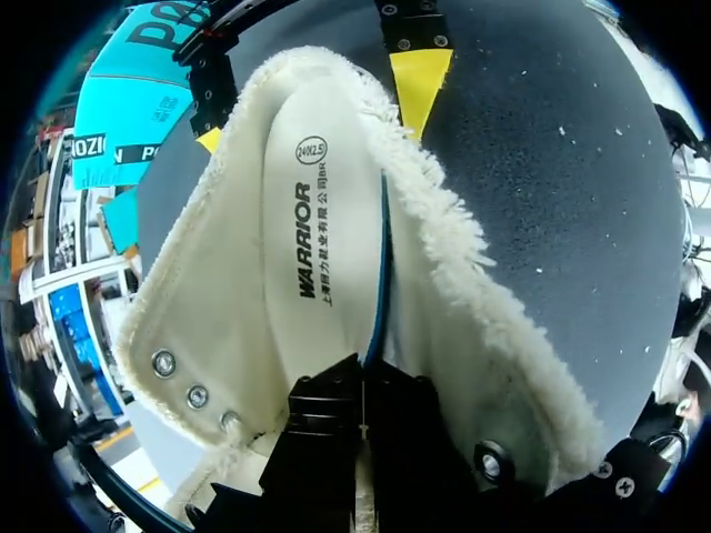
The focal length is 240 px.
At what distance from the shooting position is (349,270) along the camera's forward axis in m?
0.088

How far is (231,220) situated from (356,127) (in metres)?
0.059

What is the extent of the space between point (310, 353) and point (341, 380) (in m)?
0.024

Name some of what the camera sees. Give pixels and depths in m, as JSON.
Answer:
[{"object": "insole", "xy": [317, 222], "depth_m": 0.087}]

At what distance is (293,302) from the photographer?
0.097 meters

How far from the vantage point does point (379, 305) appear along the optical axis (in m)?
0.088

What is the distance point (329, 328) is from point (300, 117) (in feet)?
0.292

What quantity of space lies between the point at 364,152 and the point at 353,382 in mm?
84

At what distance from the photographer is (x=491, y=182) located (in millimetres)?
83

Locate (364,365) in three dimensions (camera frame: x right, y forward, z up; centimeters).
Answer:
(0.1, 9.5, -3.9)

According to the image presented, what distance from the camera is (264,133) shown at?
0.265 feet

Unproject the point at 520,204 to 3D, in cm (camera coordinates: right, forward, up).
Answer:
(6.6, 7.9, 2.9)

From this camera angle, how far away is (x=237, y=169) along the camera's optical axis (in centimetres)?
7.5

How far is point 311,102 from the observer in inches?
2.93

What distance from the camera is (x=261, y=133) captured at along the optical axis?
0.080 m
